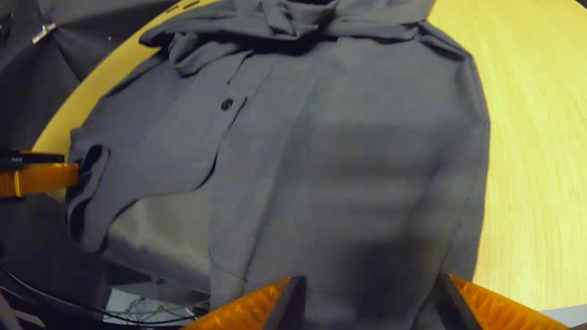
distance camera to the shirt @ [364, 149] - 7.7 in
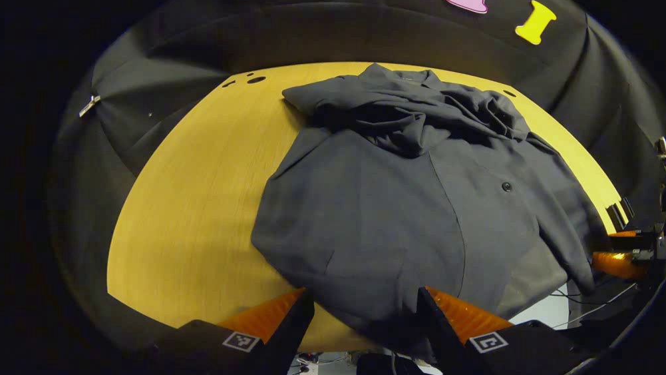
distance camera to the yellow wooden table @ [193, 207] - 8.6 in
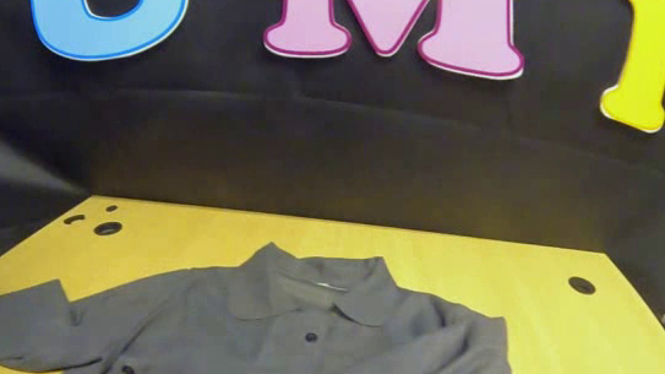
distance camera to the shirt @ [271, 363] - 14.0 in
